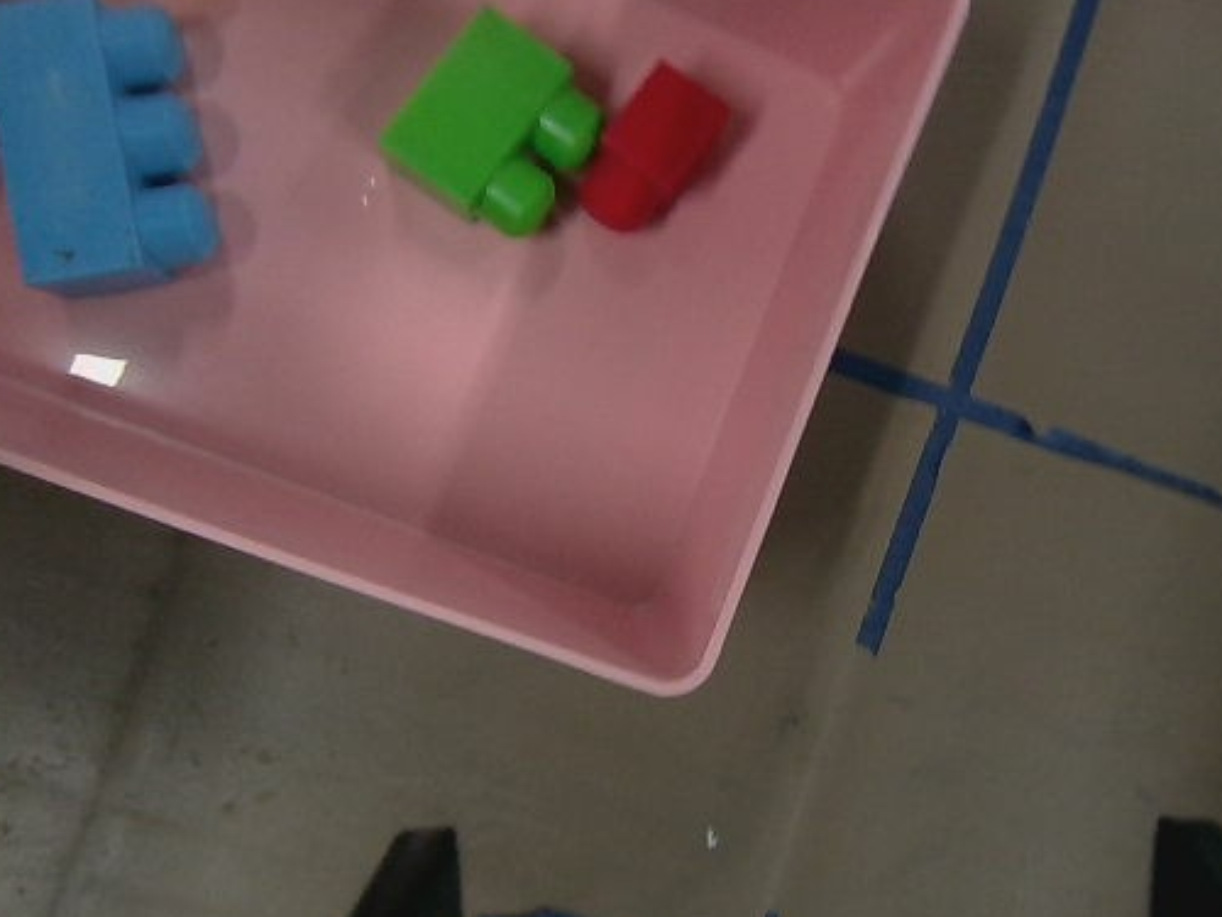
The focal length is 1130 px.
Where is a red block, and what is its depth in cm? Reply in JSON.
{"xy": [665, 133], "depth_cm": 40.0}
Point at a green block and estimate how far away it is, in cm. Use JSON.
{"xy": [497, 99], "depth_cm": 39.2}
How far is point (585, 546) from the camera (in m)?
0.429
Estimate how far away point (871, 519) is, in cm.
44.5
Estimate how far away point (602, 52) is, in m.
0.431
